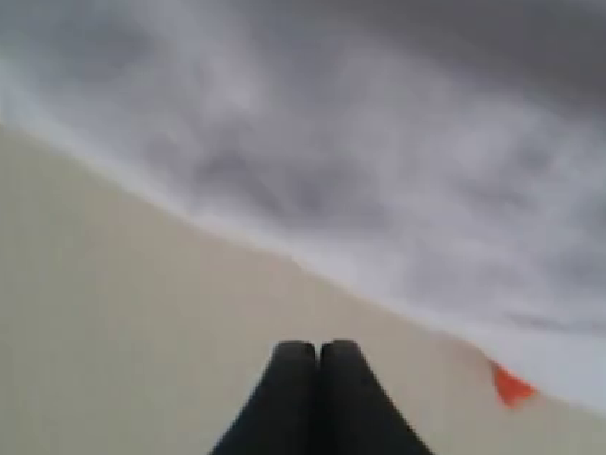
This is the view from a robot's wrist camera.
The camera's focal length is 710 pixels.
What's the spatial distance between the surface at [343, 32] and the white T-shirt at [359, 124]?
0.9 inches.
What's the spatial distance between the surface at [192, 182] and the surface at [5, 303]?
2.3 inches.
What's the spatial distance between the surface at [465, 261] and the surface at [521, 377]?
1.3 inches.
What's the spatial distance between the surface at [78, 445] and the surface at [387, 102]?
4.7 inches.
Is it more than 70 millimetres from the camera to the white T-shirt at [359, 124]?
Yes.
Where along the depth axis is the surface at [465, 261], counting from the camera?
7.0 inches.
